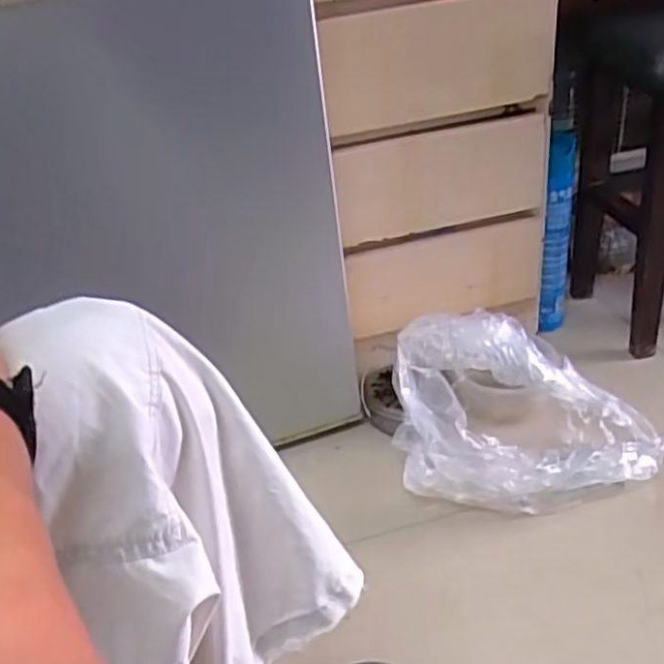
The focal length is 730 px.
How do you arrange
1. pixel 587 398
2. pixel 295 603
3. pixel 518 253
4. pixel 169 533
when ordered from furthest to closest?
1. pixel 518 253
2. pixel 587 398
3. pixel 295 603
4. pixel 169 533

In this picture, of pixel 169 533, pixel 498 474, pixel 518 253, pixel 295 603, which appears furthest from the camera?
pixel 518 253

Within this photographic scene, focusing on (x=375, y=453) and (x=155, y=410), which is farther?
(x=375, y=453)

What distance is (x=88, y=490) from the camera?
0.349 meters

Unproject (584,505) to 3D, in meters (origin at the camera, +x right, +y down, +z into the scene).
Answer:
(0.324, 0.223, 0.940)

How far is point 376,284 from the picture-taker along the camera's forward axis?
3.487ft

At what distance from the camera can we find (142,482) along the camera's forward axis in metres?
0.347

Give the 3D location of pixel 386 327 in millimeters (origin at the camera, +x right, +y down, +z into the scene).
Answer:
(83, -7, 1111)

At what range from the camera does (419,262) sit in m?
1.055

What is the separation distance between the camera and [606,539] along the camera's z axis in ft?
2.929

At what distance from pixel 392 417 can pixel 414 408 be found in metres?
0.149

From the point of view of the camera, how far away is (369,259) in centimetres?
104.2

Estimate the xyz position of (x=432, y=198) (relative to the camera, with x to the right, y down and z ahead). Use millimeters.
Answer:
(138, -184, 1009)

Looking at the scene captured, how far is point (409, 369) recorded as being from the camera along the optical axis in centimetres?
93.6

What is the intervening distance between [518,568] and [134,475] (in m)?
0.645

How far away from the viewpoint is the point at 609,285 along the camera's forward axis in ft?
4.528

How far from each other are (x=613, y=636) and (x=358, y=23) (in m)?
0.748

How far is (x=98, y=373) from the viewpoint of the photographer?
1.151 feet

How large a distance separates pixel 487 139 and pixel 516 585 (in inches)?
22.68

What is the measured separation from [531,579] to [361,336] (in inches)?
17.10

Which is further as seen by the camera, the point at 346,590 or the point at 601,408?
the point at 601,408

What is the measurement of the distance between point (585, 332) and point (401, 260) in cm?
39.7

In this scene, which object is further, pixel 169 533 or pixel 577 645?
pixel 577 645
